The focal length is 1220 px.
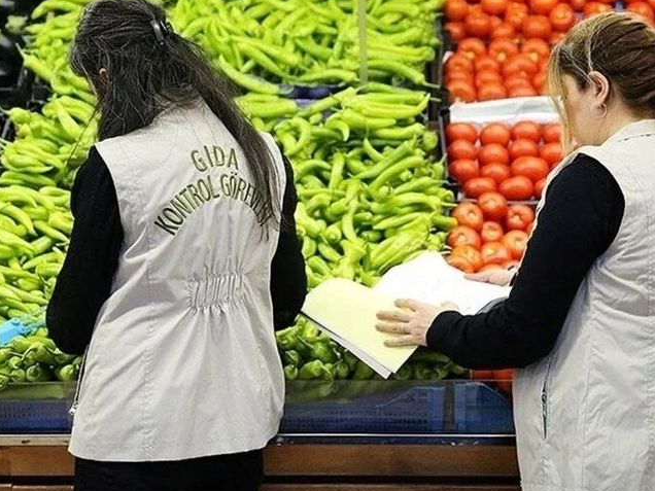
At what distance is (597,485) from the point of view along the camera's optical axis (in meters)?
2.52

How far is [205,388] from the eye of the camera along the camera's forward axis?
8.51 feet

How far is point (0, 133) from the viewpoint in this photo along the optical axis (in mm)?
4839

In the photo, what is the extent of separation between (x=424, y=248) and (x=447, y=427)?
2.43 feet

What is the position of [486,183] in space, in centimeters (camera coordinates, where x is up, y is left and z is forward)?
(22, -56, 431)

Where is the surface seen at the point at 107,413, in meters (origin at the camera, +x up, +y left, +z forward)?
(-0.35, 0.46, 2.56)

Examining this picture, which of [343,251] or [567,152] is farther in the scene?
[343,251]

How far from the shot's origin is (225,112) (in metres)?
2.57

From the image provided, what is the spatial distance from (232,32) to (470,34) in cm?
109

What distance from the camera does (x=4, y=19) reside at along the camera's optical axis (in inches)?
205

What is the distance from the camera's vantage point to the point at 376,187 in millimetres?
4105

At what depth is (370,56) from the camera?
4.77 m

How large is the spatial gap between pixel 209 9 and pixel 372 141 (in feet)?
3.77

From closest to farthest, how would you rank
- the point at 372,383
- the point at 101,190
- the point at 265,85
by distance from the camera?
1. the point at 101,190
2. the point at 372,383
3. the point at 265,85

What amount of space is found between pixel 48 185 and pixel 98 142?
1.78m

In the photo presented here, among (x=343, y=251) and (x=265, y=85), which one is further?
(x=265, y=85)

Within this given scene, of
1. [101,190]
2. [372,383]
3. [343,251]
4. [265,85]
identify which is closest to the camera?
[101,190]

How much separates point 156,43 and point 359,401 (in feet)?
3.84

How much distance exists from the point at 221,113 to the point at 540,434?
96 cm

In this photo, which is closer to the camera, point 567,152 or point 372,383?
point 567,152

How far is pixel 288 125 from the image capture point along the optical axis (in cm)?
433

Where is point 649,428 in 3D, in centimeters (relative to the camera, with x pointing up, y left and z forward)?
(-38, -66, 251)

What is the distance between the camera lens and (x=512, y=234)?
4.03m
